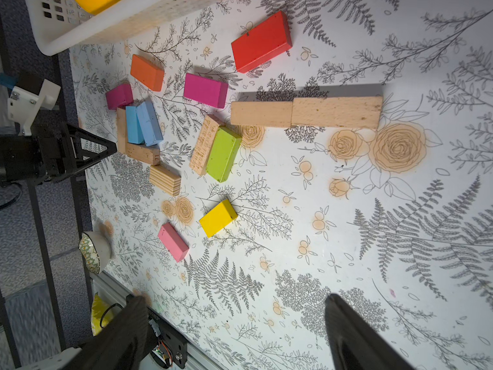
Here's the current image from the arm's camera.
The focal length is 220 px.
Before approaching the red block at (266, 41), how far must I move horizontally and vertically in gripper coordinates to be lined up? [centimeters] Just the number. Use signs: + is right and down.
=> (3.1, -10.9)
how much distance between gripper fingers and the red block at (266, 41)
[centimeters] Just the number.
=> 22.4
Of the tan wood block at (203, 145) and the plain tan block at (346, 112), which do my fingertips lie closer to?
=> plain tan block
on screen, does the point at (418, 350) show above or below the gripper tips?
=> below
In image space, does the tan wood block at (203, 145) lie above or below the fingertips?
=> above
